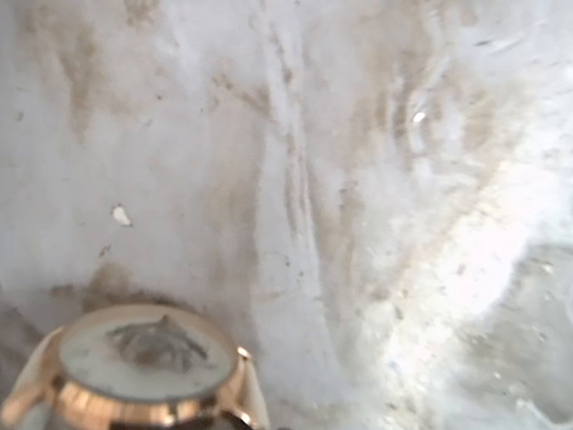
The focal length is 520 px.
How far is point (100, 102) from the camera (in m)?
0.095
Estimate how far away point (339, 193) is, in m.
0.098
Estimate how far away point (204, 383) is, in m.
0.093
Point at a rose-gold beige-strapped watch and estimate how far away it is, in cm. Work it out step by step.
Location: (150, 394)
Opposite edges: (29, 360), (258, 385)
Span in pixels = √((258 - 29)² + (385 - 360)²) = 230 px
Real span ≈ 4.3 cm
Distance = focal length × real span / span in pixels = 520 × 4.3 / 230 = 9.7 cm
